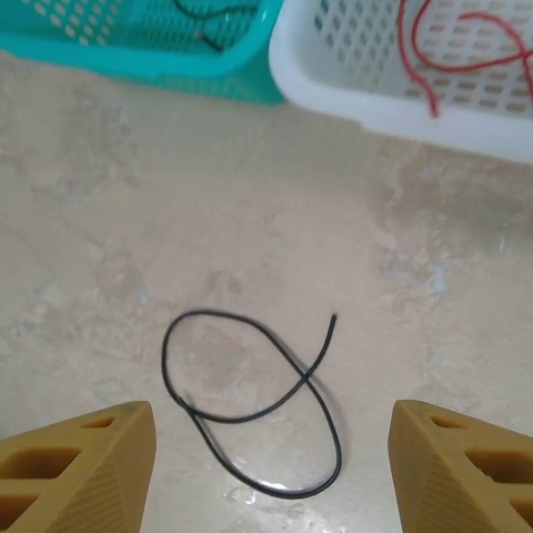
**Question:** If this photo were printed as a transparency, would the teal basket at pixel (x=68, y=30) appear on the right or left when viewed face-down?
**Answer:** Right

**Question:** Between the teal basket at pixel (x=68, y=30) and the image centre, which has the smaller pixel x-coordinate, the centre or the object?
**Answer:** The object

